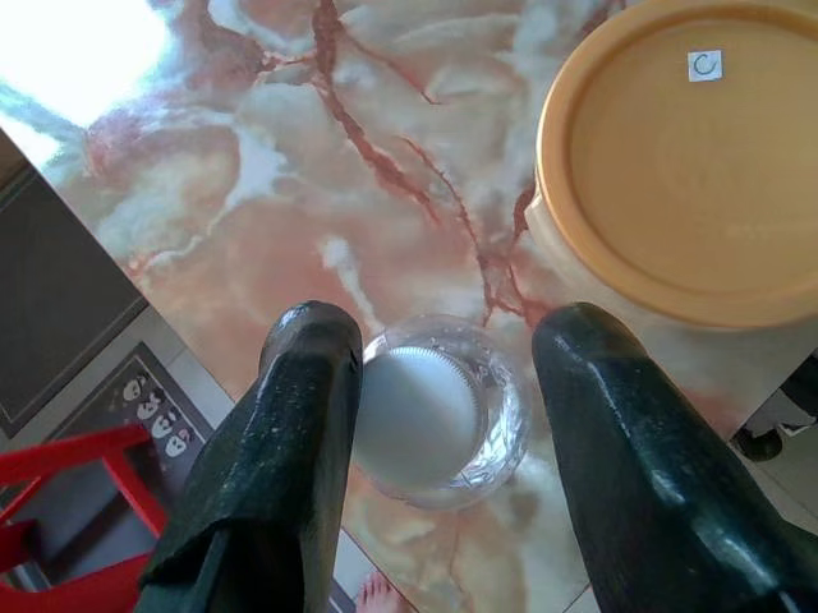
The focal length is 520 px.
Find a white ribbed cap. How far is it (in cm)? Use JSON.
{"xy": [418, 414], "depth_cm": 9.5}
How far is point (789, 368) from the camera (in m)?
0.209
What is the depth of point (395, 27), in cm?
27.7
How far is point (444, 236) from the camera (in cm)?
24.7
